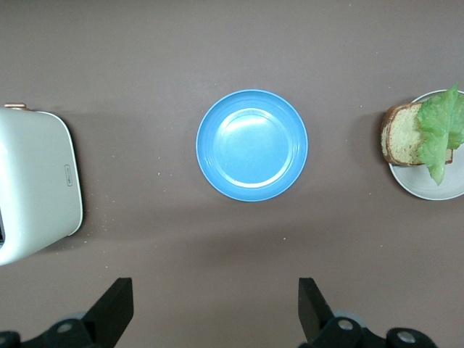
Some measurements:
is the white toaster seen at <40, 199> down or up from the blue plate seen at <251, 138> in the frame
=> Down.
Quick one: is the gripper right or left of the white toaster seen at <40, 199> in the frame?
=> Right.
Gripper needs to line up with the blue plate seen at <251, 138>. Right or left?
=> Right.
